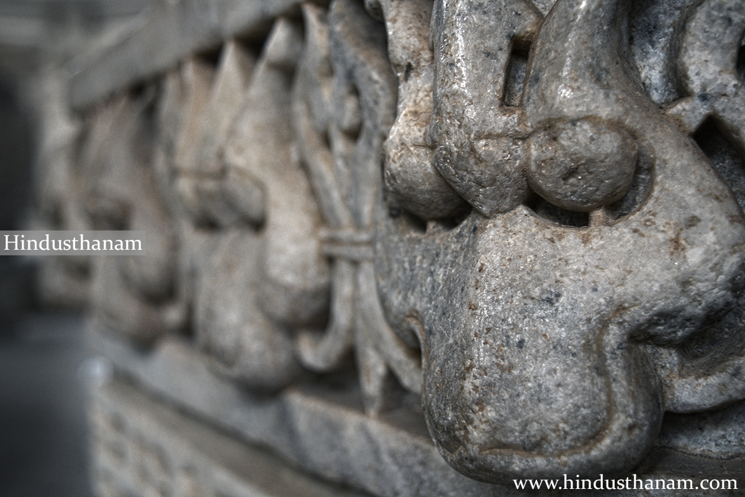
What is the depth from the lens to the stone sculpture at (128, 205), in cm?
112.8
